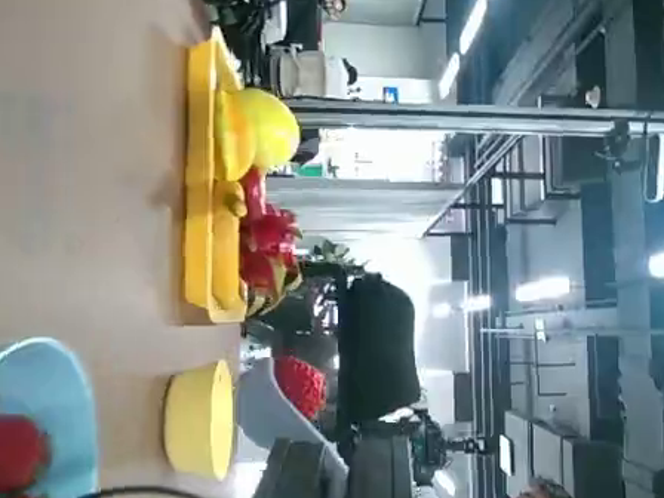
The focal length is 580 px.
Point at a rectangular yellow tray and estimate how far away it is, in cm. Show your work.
Position in the image: (211, 242)
Opposite edges: (209, 40), (215, 322)
Apparent size = sqrt((215 - 209)^2 + (322 - 40)^2) = 282 px
Actual size: about 31.0 cm
Depth = focal length * actual size / apparent size = 580 * 31.0 / 282 = 63.8 cm
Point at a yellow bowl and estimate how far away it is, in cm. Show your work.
Position in the image: (200, 397)
Opposite edges: (200, 369), (200, 473)
Apparent size = 473 - 369 = 104 px
Actual size: about 9.7 cm
Depth = focal length * actual size / apparent size = 580 * 9.7 / 104 = 54.1 cm
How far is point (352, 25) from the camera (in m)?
6.15
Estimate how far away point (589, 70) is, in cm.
489.9
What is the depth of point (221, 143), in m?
0.62
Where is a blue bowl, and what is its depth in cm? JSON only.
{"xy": [36, 380], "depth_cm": 24.3}
